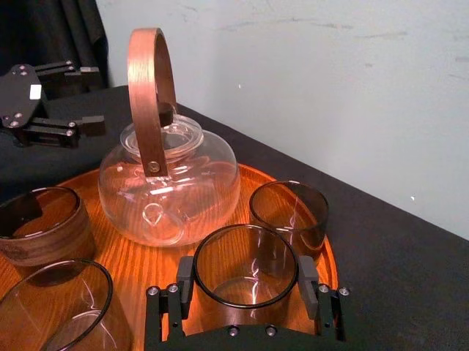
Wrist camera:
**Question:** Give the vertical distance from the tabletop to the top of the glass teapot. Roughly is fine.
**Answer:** approximately 0.18 metres

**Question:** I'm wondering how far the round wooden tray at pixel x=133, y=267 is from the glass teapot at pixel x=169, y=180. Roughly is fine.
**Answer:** approximately 0.09 metres

